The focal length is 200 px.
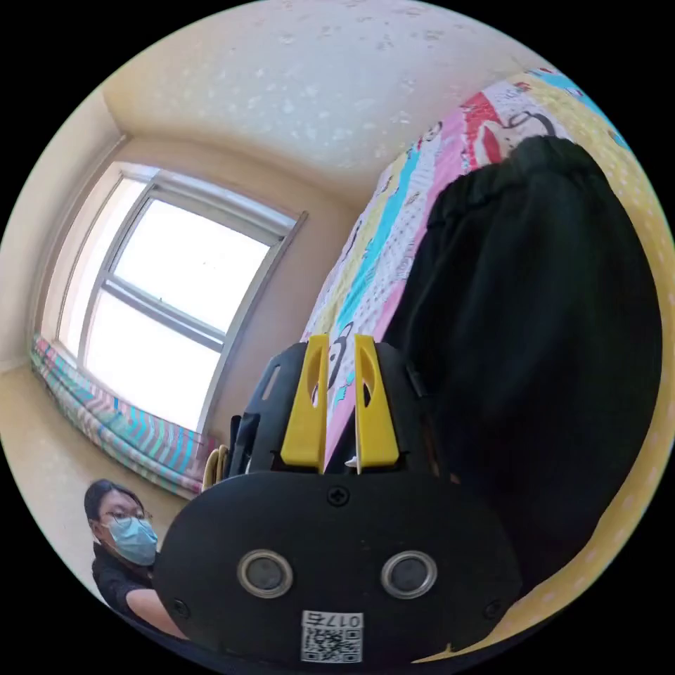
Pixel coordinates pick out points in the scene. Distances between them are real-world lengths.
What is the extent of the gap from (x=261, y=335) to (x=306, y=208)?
0.889 metres

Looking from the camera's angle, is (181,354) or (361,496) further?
(181,354)

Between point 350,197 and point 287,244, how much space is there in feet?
1.889

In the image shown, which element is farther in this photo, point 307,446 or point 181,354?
point 181,354

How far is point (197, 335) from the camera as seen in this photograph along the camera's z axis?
1169 millimetres

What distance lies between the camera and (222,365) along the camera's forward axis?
1103 mm

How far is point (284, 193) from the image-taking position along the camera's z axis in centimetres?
107.2

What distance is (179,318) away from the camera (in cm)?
110.2

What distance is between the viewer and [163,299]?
1075 mm

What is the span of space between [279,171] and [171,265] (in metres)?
1.036

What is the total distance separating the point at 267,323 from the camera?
3.740 ft

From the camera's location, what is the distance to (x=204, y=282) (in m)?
1.173

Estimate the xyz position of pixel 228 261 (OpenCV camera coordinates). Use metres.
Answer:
(-0.783, -0.598, 1.220)

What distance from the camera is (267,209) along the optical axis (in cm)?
111.5

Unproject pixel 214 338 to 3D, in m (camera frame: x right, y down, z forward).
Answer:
(-0.844, -0.040, 1.210)

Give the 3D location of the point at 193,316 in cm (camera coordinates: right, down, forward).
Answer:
(-101.5, -19.9, 116.5)

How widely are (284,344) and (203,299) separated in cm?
69.2

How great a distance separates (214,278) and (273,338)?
65.0 centimetres

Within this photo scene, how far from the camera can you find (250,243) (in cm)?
125.8

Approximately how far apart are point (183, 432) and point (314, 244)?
1.556m

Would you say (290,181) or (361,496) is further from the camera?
(290,181)
